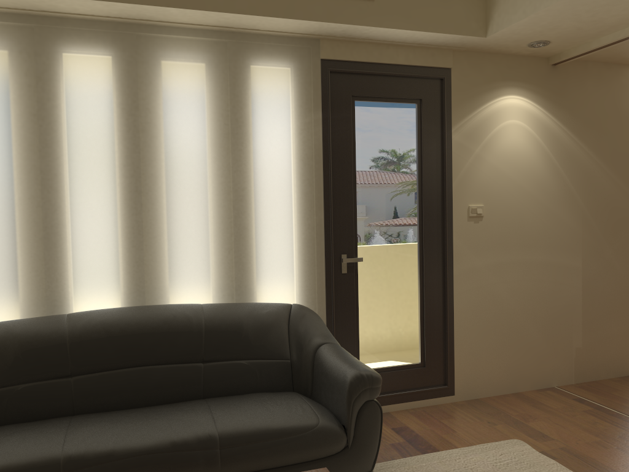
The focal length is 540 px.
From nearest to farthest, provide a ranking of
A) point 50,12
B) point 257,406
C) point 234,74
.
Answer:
point 257,406 → point 50,12 → point 234,74

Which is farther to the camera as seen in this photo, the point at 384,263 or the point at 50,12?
the point at 384,263

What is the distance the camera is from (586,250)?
14.5 ft

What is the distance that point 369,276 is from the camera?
388cm

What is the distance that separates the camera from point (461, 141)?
13.2ft

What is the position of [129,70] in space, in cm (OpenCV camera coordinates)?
(-110, -99, 325)

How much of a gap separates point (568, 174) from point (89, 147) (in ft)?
11.6

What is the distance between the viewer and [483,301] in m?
4.13

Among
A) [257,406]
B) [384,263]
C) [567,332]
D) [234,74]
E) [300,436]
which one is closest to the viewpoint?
[300,436]

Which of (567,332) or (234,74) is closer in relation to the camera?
(234,74)

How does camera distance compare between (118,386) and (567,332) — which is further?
(567,332)

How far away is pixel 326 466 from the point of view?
103 inches

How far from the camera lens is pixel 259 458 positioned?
2499 mm

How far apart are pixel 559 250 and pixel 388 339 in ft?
5.26

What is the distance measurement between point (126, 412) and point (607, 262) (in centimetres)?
385

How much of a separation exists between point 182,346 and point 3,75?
71.2 inches

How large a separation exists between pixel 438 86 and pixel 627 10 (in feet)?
4.02

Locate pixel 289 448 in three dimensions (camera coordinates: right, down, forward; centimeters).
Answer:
(-12, 99, 254)

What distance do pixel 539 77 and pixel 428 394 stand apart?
8.42 ft

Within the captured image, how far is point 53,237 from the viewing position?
10.3 ft

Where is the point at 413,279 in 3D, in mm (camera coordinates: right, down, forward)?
(723, 322, 3992)

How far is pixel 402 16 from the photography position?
3.50 metres

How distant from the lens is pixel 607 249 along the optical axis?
4493 mm
